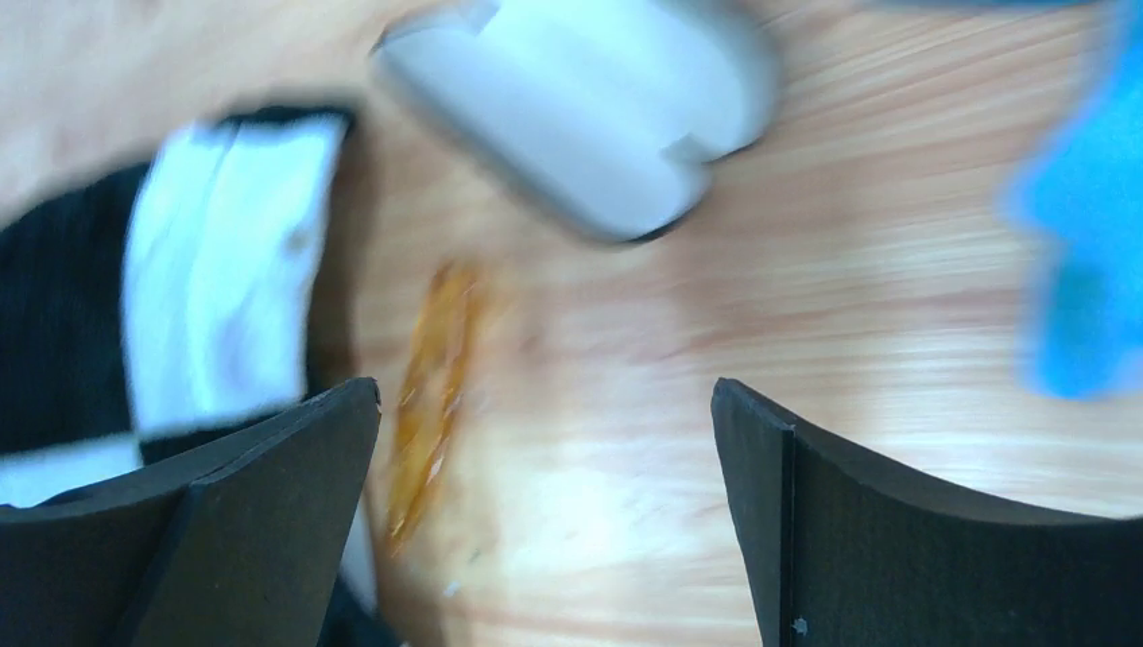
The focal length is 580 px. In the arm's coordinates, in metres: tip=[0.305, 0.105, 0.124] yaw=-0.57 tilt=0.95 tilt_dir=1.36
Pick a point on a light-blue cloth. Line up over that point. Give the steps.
Light-blue cloth: at (1078, 270)
Where the gripper would land: (666, 365)
Offset right in the image ≈ 0.136 m
Offset up in the image ≈ 0.036 m
Image right, in the arm's axes = (cos(yaw), sin(yaw)) = (cos(-0.57), sin(-0.57)) = (0.842, -0.540)
Image up, in the arm's axes = (-sin(yaw), cos(yaw)) = (0.540, 0.842)
Move = offset right × image right + offset up × image up = 0.136 × (0.842, -0.540) + 0.036 × (0.540, 0.842) = (0.134, -0.043) m
New position = tip + move = (0.305, 0.105) + (0.134, -0.043) = (0.439, 0.062) m
Length of the move = √(0.134² + (-0.043)²) = 0.141 m
Lined up already (within 0.02 m)? 0.141 ≥ 0.02, so no
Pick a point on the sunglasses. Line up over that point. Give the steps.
Sunglasses: at (429, 391)
Where the gripper would land: (666, 365)
Offset right in the image ≈ -0.128 m
Offset up in the image ≈ -0.018 m
Image right, in the arm's axes = (cos(yaw), sin(yaw)) = (cos(-0.57), sin(-0.57)) = (0.842, -0.540)
Image up, in the arm's axes = (-sin(yaw), cos(yaw)) = (0.540, 0.842)
Move = offset right × image right + offset up × image up = -0.128 × (0.842, -0.540) + (-0.018) × (0.540, 0.842) = (-0.117, 0.054) m
New position = tip + move = (0.305, 0.105) + (-0.117, 0.054) = (0.188, 0.159) m
Length of the move = √((-0.117)² + 0.054²) = 0.129 m
Lined up already (within 0.02 m)? 0.129 ≥ 0.02, so no
